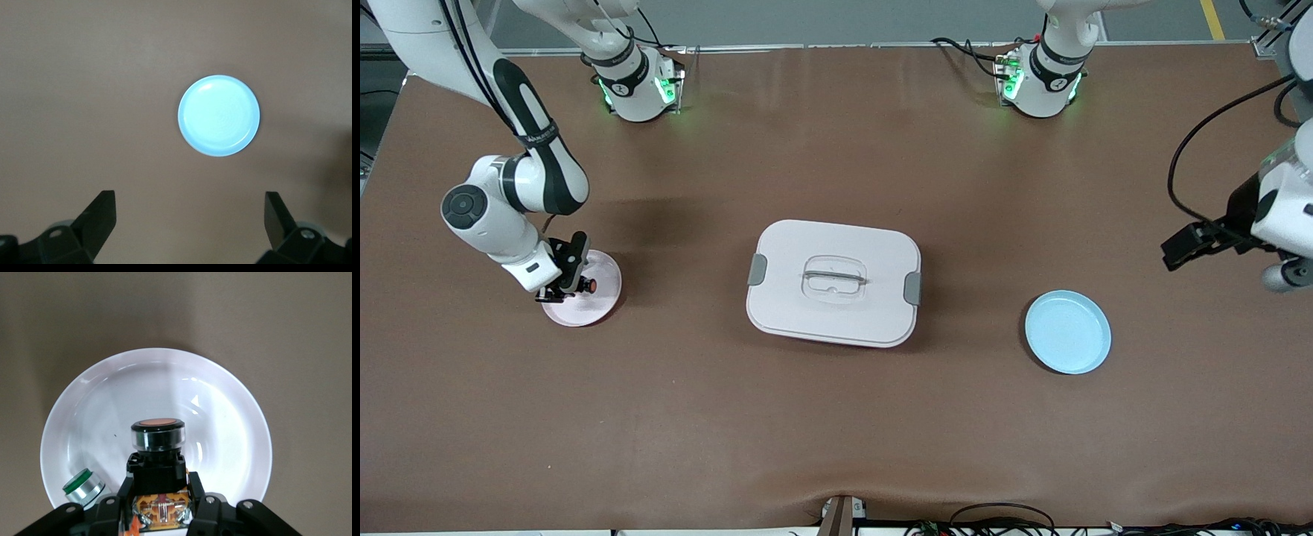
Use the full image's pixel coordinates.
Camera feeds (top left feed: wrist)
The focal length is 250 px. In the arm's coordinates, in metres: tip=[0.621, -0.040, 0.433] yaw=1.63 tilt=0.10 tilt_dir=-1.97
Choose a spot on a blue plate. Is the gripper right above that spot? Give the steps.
Blue plate: pixel (219, 115)
Spot straight below the gripper: (218, 128)
Offset right in the picture ≈ 0.002 m
Offset up in the picture ≈ 0.030 m
Picture right, in the arm's axes = (cos(yaw), sin(yaw)) = (cos(1.63), sin(1.63)) = (-0.059, 0.998)
Picture up, in the arm's axes = (-sin(yaw), cos(yaw)) = (-0.998, -0.059)
Move = offset right · picture right + offset up · picture up = 0.002 · (-0.059, 0.998) + 0.030 · (-0.998, -0.059) = (-0.030, 0.000) m
Goal = tip + move = (0.621, -0.040) + (-0.030, 0.000) = (0.591, -0.040) m
Length of the move = √((-0.030)² + 0.000²) = 0.030 m
Lined up (within 0.02 m)? 0.030 ≥ 0.02, so no
